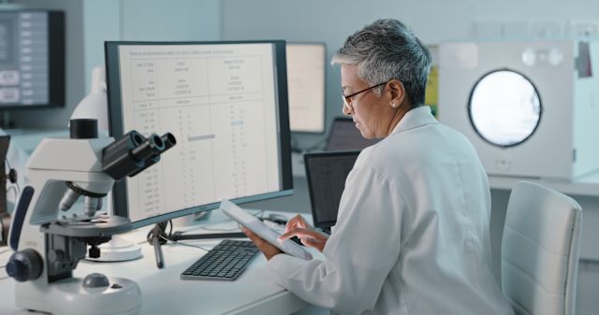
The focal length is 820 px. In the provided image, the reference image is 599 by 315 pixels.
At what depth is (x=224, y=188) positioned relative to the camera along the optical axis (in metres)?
1.91

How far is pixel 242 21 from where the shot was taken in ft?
12.7

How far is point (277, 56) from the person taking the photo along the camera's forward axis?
2.02m

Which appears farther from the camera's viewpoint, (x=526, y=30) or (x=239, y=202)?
(x=526, y=30)

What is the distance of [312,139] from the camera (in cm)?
370

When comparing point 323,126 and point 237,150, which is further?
point 323,126

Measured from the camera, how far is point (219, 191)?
6.24 ft

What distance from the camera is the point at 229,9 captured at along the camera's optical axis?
12.8 ft

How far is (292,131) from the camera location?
372 cm

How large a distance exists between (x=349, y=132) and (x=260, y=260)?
5.62 ft

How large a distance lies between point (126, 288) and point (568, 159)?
1797mm

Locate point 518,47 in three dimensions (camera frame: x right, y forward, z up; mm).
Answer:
(729, 2738, 368)

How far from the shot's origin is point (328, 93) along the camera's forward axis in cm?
367

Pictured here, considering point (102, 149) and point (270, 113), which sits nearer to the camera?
point (102, 149)

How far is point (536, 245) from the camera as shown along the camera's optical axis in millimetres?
1570

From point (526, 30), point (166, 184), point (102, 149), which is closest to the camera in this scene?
point (102, 149)

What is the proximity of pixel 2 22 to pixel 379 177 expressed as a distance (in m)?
2.66

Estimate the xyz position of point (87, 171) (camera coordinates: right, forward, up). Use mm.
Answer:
(-331, 1281, -22)

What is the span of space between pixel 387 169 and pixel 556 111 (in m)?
1.41

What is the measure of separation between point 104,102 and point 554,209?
0.95 m

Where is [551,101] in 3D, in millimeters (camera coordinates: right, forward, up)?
(822, 2678, 183)

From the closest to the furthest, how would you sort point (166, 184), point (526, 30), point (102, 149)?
1. point (102, 149)
2. point (166, 184)
3. point (526, 30)

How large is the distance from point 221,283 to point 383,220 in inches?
13.7
